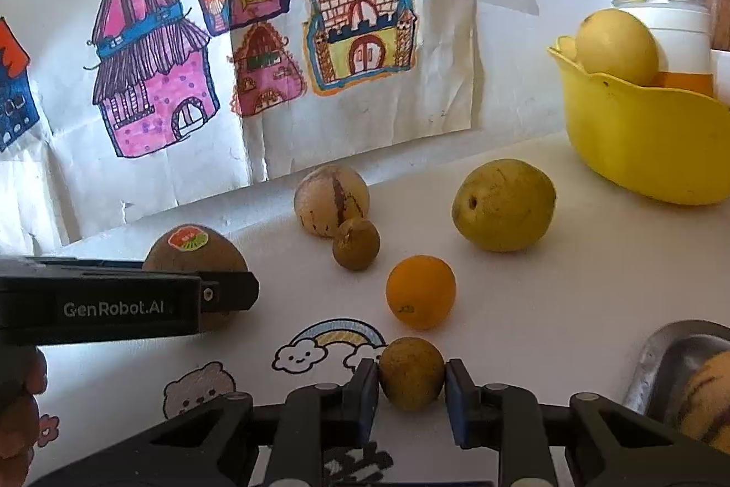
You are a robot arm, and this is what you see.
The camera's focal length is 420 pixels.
Question: If a depth cutoff kept only the closer of the small brownish-green fruit seen at column 411, row 364 and the green pear-like fruit seen at column 503, row 207, would the small brownish-green fruit seen at column 411, row 364 be kept?
Answer: yes

Question: If the image were mistakenly rotated a full 360 degrees, which side of centre would the green pear-like fruit seen at column 503, row 207 land on, left or right?
Answer: right

Question: For a grab at the centre of this view, which way should the robot correct to get the yellow bowl seen at column 669, row 144, right or left?
Answer: right

